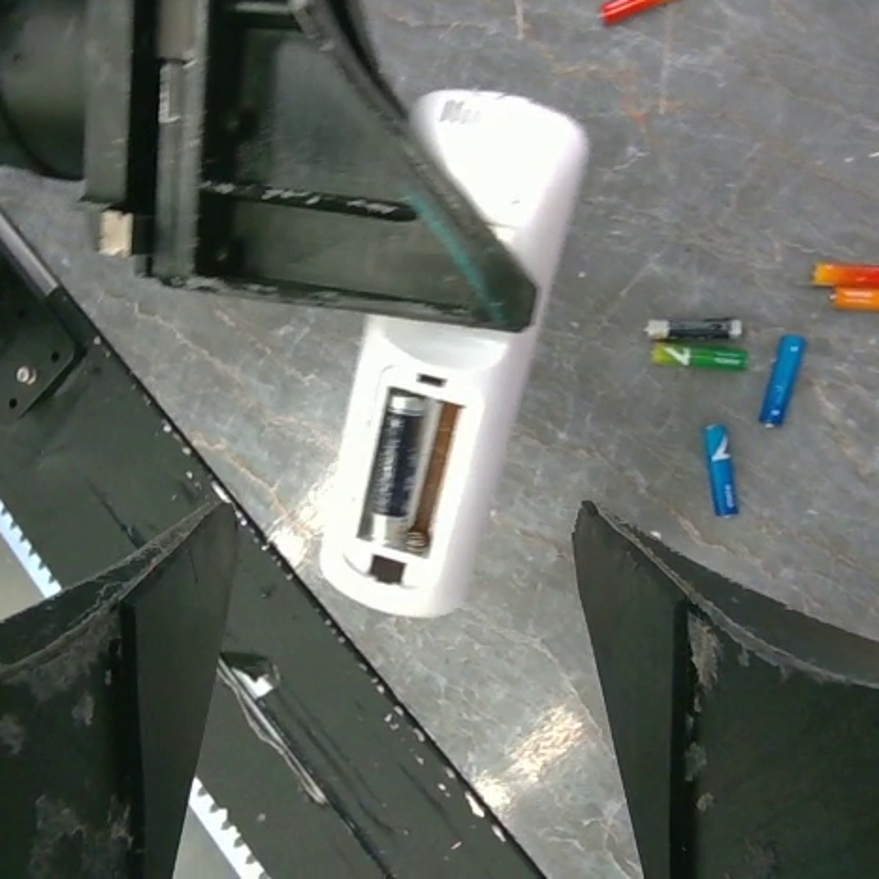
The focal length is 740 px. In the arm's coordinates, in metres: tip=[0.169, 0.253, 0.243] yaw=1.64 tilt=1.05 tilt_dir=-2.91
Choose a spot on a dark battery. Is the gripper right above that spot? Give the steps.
Dark battery: pixel (401, 437)
Where the gripper would land: (455, 522)
Offset right in the image ≈ -0.011 m
Offset up in the image ≈ 0.022 m
Image right, in the arm's axes = (cos(yaw), sin(yaw)) = (cos(1.64), sin(1.64)) = (-0.069, 0.998)
Image up, in the arm's axes = (-sin(yaw), cos(yaw)) = (-0.998, -0.069)
Move = offset right × image right + offset up × image up = -0.011 × (-0.069, 0.998) + 0.022 × (-0.998, -0.069) = (-0.021, -0.012) m
New position = tip + move = (0.169, 0.253) + (-0.021, -0.012) = (0.148, 0.241) m
Distance to move = √((-0.021)² + (-0.012)²) = 0.024 m
Lined up (within 0.02 m)? 0.024 ≥ 0.02, so no
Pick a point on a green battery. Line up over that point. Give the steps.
Green battery: pixel (669, 352)
Where the gripper would land: (455, 522)
Offset right in the image ≈ 0.072 m
Offset up in the image ≈ 0.081 m
Image right, in the arm's axes = (cos(yaw), sin(yaw)) = (cos(1.64), sin(1.64)) = (-0.069, 0.998)
Image up, in the arm's axes = (-sin(yaw), cos(yaw)) = (-0.998, -0.069)
Move = offset right × image right + offset up × image up = 0.072 × (-0.069, 0.998) + 0.081 × (-0.998, -0.069) = (-0.086, 0.066) m
New position = tip + move = (0.169, 0.253) + (-0.086, 0.066) = (0.083, 0.319) m
Distance to move = √((-0.086)² + 0.066²) = 0.108 m
Lined up before the move (within 0.02 m)? 0.108 ≥ 0.02, so no
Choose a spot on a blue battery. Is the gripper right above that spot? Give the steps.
Blue battery: pixel (789, 352)
Where the gripper would land: (455, 522)
Offset right in the image ≈ 0.125 m
Offset up in the image ≈ 0.078 m
Image right, in the arm's axes = (cos(yaw), sin(yaw)) = (cos(1.64), sin(1.64)) = (-0.069, 0.998)
Image up, in the arm's axes = (-sin(yaw), cos(yaw)) = (-0.998, -0.069)
Move = offset right × image right + offset up × image up = 0.125 × (-0.069, 0.998) + 0.078 × (-0.998, -0.069) = (-0.086, 0.119) m
New position = tip + move = (0.169, 0.253) + (-0.086, 0.119) = (0.083, 0.372) m
Distance to move = √((-0.086)² + 0.119²) = 0.147 m
Lined up (within 0.02 m)? 0.147 ≥ 0.02, so no
